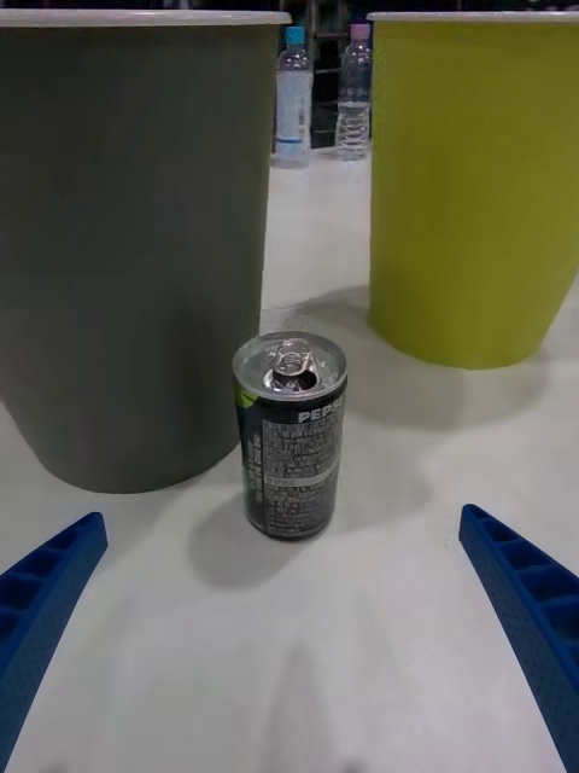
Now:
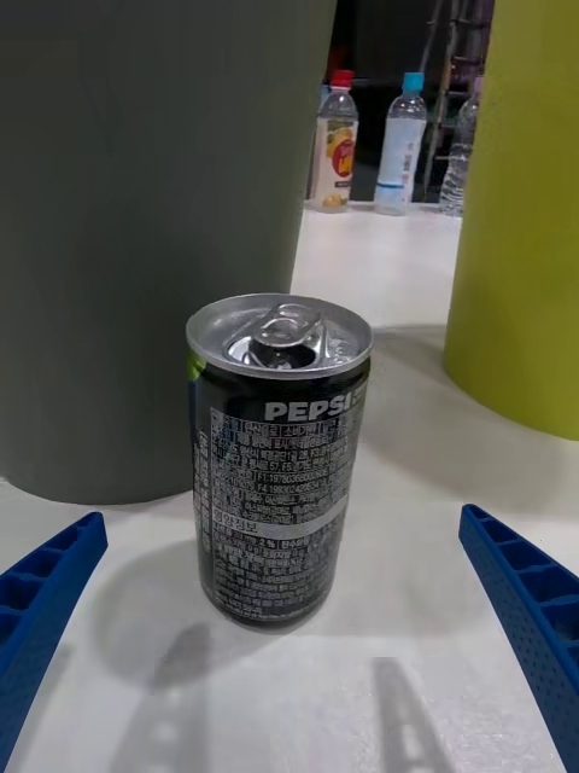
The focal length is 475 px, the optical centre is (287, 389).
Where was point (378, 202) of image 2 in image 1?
[280, 156]
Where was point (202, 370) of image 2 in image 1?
[254, 400]
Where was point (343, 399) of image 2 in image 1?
[338, 400]
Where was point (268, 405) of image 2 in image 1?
[300, 414]
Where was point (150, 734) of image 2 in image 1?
[255, 612]
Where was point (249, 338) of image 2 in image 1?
[271, 370]
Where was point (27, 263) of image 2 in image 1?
[105, 344]
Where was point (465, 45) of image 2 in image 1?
out of view
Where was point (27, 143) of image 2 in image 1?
[106, 272]
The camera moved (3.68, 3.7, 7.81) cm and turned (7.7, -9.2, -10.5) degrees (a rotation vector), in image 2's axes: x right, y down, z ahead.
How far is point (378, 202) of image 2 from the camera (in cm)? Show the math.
In image 1: (280, 156)
Lens distortion: small
Corrected for the turn = (280, 156) rotated by (-7.7, 9.2, 10.5) degrees = (390, 237)
Parallax in y = 237 − 202 = 35 px
Pixels from centre = 237 − 389 = -152 px
Depth = (focal length × move down − pixels from centre × move ahead) ÷ parallax = (475 × 3.7 − (-152) × 7.81) ÷ 35 = (1757.5 − (-1187.12)) ÷ 35 = 2944.62 ÷ 35 = 84.1 cm
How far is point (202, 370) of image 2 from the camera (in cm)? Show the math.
In image 1: (254, 400)
Lens distortion: small
Corrected for the turn = (254, 400) rotated by (-7.7, 9.2, 10.5) degrees = (323, 465)
Parallax in x = 323 − 202 = 121 px
Pixels from centre = 323 − 287 = 36 px
Depth = (focal length × move right − pixels from centre × move ahead) ÷ parallax = (475 × 3.68 − 36 × 7.81) ÷ 121 = (1748 − 281.16) ÷ 121 = 1466.84 ÷ 121 = 12.1 cm
